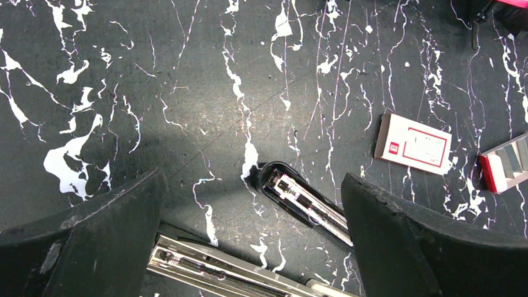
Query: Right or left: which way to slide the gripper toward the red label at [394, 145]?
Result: Easy: right.
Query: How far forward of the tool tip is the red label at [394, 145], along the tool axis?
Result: Around 7.8 centimetres forward.
